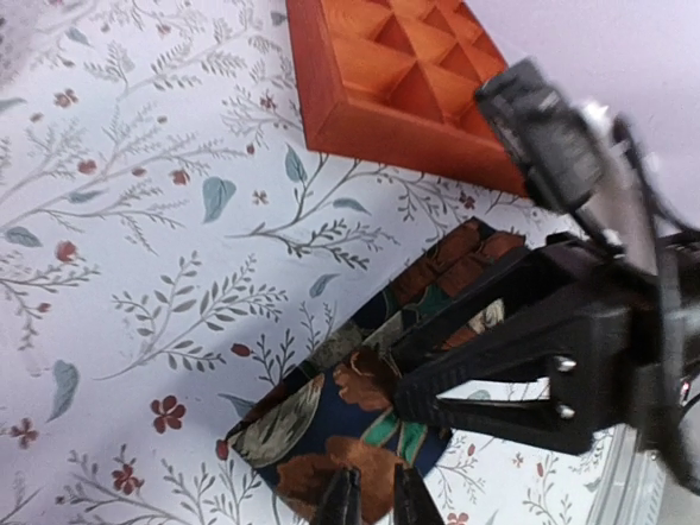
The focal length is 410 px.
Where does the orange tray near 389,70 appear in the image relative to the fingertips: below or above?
Above.

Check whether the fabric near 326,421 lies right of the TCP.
No.

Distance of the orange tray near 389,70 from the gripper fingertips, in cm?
Roughly 31.5cm.

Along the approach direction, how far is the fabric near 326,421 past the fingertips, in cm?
Roughly 4.0cm.

